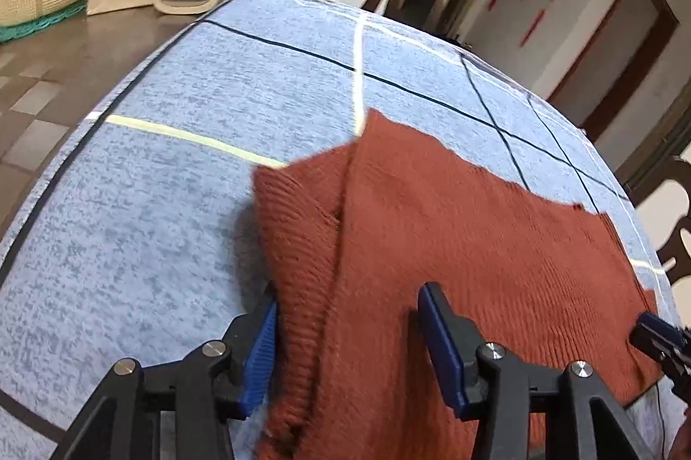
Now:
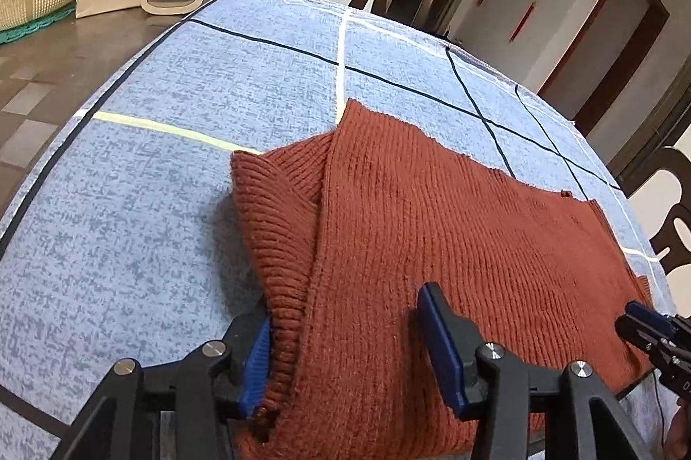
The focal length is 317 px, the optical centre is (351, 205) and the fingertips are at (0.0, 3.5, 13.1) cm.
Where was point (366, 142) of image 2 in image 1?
[386, 154]
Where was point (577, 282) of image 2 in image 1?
[588, 297]
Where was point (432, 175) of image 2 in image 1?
[451, 189]
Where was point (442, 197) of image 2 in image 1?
[460, 211]
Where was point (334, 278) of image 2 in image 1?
[355, 298]
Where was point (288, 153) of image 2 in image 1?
[309, 166]
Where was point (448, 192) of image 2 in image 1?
[467, 207]
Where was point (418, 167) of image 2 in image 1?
[437, 181]
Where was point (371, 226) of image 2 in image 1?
[393, 243]
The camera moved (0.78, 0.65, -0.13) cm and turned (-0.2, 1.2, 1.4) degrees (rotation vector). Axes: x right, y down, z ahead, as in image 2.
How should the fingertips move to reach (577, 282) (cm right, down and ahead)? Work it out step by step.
Same point in image 1: (588, 297)
Lens distortion: too large to triangulate
Estimated depth ~ 17.3 cm
Right of the camera ~ 15.6 cm
Down from the camera ~ 5.3 cm
From the fingertips = (right, down, depth) - fingertips = (15.6, 5.3, 17.3) - (0.0, 3.5, 13.1) = (15.6, 1.8, 4.2) cm
Between the fingers? no
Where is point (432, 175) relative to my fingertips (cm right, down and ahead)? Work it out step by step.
Same point in image 1: (451, 189)
Lens distortion: too large to triangulate
Estimated depth ~ 19.2 cm
Right of the camera ~ 5.1 cm
Down from the camera ~ -1.9 cm
From the fingertips = (right, down, depth) - fingertips = (5.1, -1.9, 19.2) - (0.0, 3.5, 13.1) = (5.1, -5.4, 6.1) cm
Between the fingers? no
